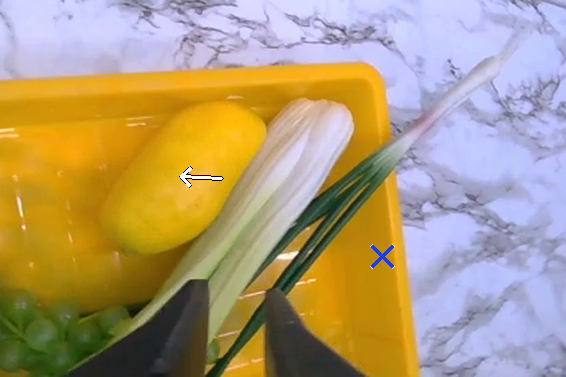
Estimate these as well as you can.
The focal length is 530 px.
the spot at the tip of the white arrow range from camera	30.9 centimetres
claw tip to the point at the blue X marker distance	24.5 centimetres
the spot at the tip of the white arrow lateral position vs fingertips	left by 3.6 centimetres
